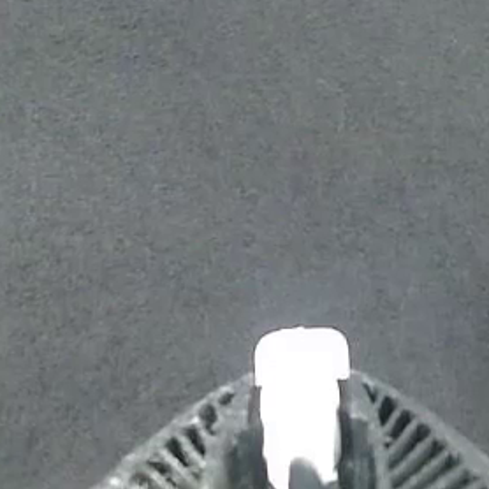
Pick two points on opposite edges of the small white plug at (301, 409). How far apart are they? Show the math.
Physical size: about 1.3 cm
Edge pixels: (260, 413), (340, 407)
Apparent size = sqrt((340 - 260)^2 + (413 - 407)^2) = 80 px
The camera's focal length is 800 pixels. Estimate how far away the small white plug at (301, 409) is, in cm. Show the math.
Depth = focal length * physical size / apparent size = 800 * 1.3 / 80 = 13.0 cm
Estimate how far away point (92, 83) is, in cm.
26.9
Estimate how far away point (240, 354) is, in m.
0.239
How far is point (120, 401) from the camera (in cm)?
23.3
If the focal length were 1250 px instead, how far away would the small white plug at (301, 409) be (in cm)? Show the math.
Depth = focal length * physical size / apparent size = 1250 * 1.3 / 80 = 20.3 cm
